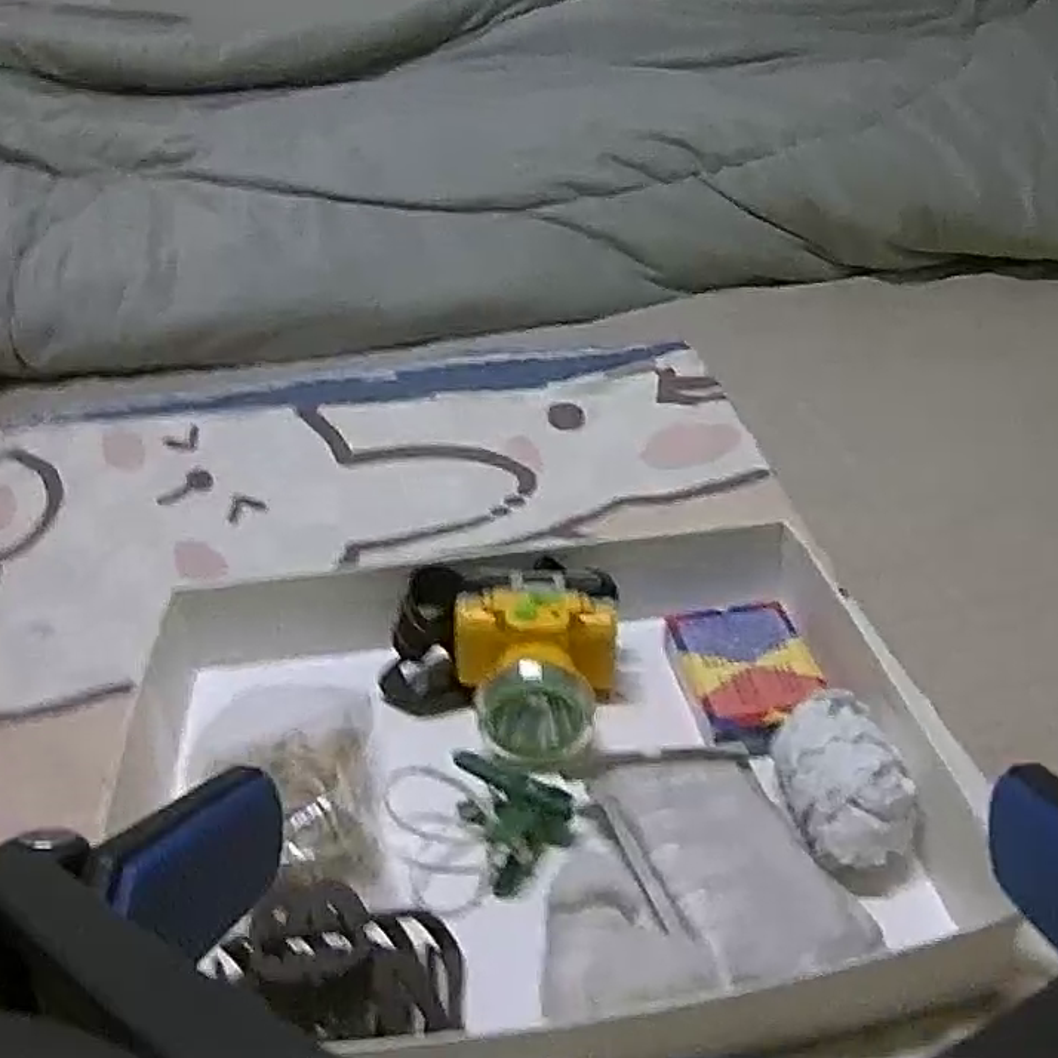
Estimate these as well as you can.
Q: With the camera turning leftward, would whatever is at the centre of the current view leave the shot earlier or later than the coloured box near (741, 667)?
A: later
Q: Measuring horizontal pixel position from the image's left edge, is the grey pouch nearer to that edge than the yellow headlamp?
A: no
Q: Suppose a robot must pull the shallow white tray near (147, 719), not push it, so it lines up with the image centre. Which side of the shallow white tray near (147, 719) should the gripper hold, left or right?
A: right
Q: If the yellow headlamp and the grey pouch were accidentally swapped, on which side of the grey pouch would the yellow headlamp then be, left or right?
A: right
